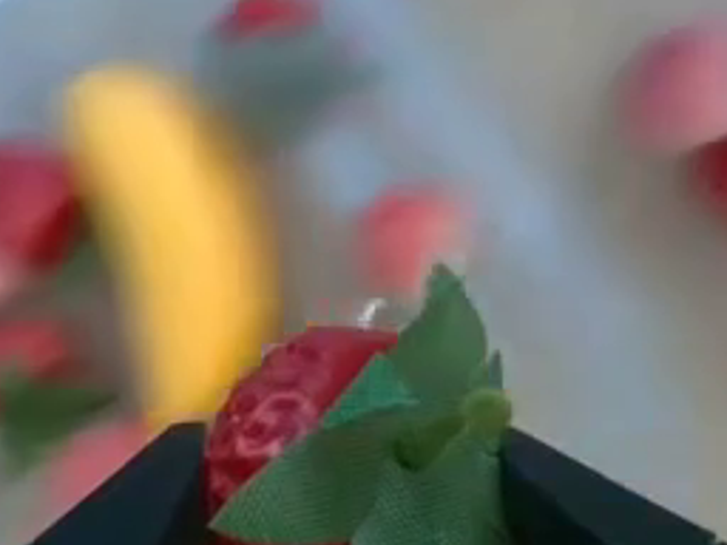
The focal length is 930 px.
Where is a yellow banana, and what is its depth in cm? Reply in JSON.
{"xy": [154, 154], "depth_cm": 22.0}
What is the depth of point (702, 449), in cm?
21.4
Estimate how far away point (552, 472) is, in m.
0.091
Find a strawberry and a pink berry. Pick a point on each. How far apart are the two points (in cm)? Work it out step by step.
Strawberry: pixel (21, 168), depth: about 23.3 cm
Pink berry: pixel (697, 86), depth: about 19.1 cm
Difference across the image: about 15.2 cm
Depth difference = 23.3 - 19.1 = 4.2 cm
Straight-line distance = sqrt(difference across the image^2 + depth difference^2) = sqrt(15.2^2 + 4.2^2) = 15.8 cm
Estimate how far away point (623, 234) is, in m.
0.217
